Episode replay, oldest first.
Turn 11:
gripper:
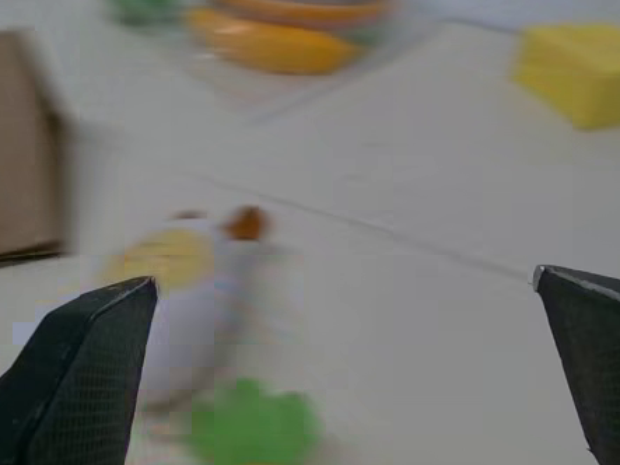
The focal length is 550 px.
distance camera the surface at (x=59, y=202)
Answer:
about 31.7 cm
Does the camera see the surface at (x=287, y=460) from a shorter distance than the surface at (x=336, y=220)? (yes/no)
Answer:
yes
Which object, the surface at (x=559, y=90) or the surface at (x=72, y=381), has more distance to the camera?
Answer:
the surface at (x=559, y=90)
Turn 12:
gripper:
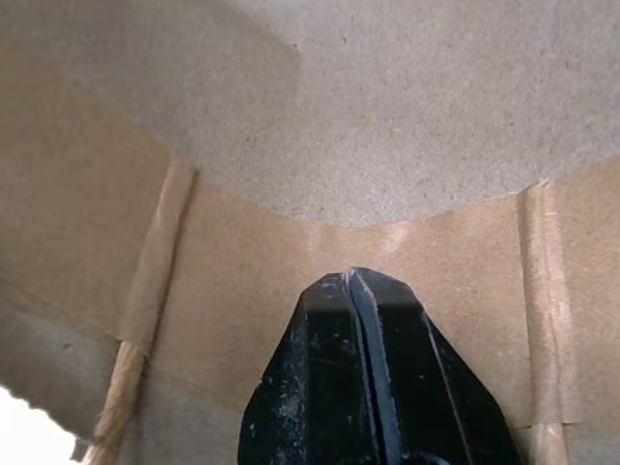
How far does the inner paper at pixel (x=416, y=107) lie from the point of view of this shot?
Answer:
about 12.4 cm
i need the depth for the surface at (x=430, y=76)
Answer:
about 12.5 cm
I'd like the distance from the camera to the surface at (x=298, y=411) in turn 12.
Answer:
about 6.3 cm
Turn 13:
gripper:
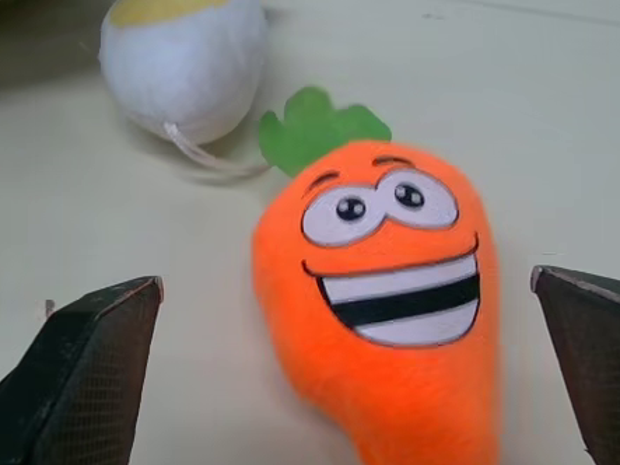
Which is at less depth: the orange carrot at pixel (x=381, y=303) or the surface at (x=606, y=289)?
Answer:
the surface at (x=606, y=289)
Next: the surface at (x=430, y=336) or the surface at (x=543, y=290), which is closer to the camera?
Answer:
the surface at (x=543, y=290)
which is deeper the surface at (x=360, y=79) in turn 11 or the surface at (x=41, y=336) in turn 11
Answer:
the surface at (x=360, y=79) in turn 11
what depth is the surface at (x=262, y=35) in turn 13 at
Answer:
about 20.9 cm
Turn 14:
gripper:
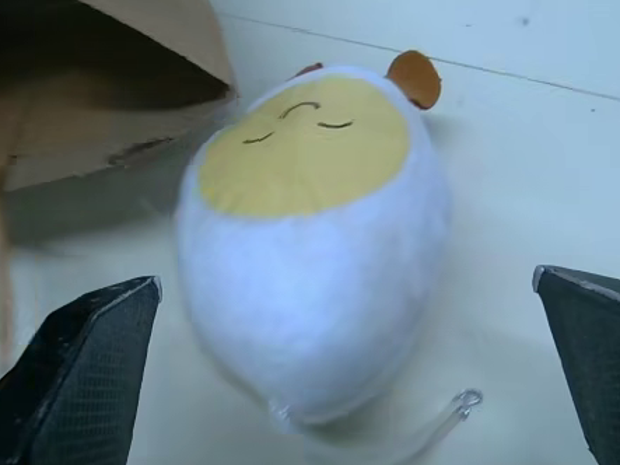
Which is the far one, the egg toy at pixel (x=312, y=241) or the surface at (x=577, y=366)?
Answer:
the egg toy at pixel (x=312, y=241)
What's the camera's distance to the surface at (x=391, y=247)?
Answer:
about 11.9 cm
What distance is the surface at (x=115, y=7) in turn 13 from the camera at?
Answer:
about 20.2 cm
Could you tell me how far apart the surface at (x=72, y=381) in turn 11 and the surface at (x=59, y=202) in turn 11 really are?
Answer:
about 28.0 cm
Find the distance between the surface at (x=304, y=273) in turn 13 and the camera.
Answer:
about 14.5 cm
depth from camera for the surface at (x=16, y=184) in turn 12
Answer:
about 9.8 cm
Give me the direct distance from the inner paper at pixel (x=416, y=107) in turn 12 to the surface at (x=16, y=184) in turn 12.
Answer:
about 8.3 cm
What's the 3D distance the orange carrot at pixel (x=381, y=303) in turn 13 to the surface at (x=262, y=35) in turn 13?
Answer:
about 12.3 cm
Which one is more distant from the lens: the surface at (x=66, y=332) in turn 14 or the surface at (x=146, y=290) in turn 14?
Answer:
the surface at (x=146, y=290) in turn 14
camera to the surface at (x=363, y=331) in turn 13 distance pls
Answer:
about 13.2 cm
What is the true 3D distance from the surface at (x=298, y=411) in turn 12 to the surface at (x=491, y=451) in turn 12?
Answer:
about 2.2 cm
